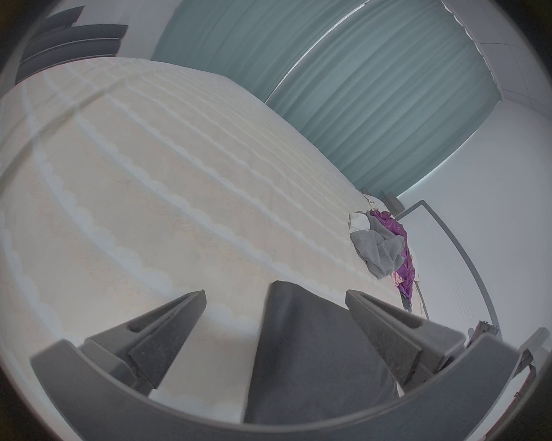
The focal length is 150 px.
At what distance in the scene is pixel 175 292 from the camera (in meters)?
0.10

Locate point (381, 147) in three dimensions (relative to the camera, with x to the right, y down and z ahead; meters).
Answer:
(1.011, -0.705, 1.204)

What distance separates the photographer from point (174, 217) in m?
0.13

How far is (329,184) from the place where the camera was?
1.993ft

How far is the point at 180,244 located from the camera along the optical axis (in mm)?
124

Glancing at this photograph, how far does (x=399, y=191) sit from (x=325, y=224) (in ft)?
5.65

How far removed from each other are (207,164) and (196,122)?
0.425ft

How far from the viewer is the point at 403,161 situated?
47.29 inches

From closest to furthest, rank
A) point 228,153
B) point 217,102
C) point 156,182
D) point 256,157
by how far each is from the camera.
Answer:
point 156,182
point 228,153
point 256,157
point 217,102

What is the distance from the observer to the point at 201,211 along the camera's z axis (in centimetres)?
15.8

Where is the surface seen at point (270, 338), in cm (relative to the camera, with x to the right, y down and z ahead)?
(-0.5, 10.4, 11.4)

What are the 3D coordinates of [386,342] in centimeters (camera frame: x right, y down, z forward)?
(5.0, 5.5, 4.7)

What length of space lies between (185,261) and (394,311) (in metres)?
0.15

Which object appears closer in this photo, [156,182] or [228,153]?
[156,182]

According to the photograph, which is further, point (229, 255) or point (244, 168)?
point (244, 168)

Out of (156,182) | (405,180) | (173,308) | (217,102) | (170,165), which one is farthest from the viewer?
(405,180)

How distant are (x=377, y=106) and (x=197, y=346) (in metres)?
1.71

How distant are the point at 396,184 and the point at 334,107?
41.63 inches

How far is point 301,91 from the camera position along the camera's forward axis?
107.1 cm

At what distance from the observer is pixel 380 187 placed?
4.830 ft

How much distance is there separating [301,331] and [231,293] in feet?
0.27

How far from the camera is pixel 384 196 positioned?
5.005 ft

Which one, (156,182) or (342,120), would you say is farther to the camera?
(342,120)
